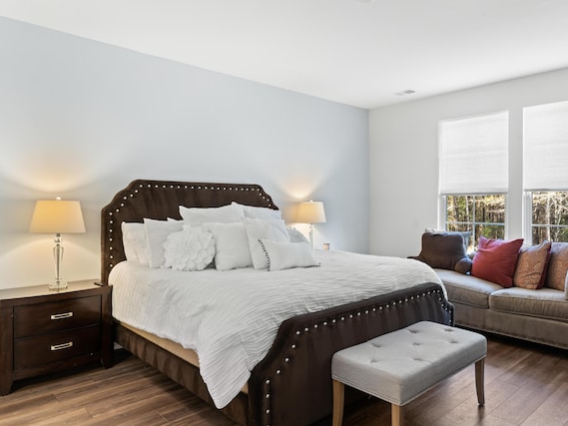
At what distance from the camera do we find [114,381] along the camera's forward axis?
3073mm

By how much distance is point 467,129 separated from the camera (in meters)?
5.06

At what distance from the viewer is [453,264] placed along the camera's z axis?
14.9 feet

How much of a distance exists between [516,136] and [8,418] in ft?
16.8

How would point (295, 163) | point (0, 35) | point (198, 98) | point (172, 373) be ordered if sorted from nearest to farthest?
point (172, 373) → point (0, 35) → point (198, 98) → point (295, 163)

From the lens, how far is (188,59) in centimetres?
405

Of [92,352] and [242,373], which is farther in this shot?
[92,352]

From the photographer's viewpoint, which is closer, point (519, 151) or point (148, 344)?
point (148, 344)

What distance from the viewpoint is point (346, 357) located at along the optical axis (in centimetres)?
222

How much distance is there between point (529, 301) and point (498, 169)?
5.90 ft

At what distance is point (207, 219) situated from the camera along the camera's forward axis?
3753 mm

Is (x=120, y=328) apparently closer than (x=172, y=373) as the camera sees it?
No

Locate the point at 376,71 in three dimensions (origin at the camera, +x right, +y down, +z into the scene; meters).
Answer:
(0.97, -1.47, 4.34)

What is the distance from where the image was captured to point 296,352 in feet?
7.05

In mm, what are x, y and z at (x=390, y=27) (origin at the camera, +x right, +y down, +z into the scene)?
(840, -1459, 3277)

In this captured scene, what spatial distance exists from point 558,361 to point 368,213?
3230mm

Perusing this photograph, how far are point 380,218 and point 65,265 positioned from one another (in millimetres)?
4053

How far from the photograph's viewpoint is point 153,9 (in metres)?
3.01

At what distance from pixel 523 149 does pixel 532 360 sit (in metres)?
2.34

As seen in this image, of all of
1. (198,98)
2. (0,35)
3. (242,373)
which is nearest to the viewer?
(242,373)

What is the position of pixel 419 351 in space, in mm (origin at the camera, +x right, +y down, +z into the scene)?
(732, 748, 2243)

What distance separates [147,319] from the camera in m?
2.87

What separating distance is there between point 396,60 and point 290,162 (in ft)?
5.63
